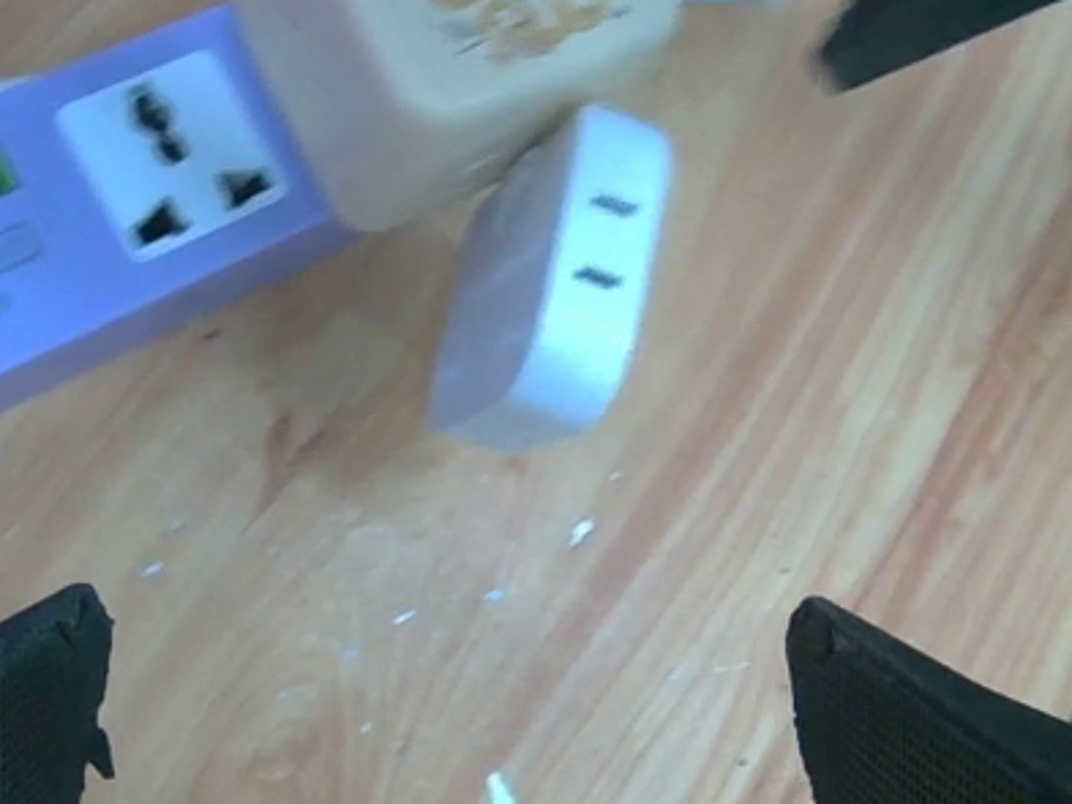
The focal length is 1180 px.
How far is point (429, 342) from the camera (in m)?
0.269
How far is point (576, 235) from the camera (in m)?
0.189
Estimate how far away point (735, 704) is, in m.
0.277
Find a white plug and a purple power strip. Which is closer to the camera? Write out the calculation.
White plug: at (557, 257), depth ≈ 18.8 cm
Purple power strip: at (36, 230), depth ≈ 21.9 cm
Compare the depths: 18.8 < 21.9
Closer: white plug
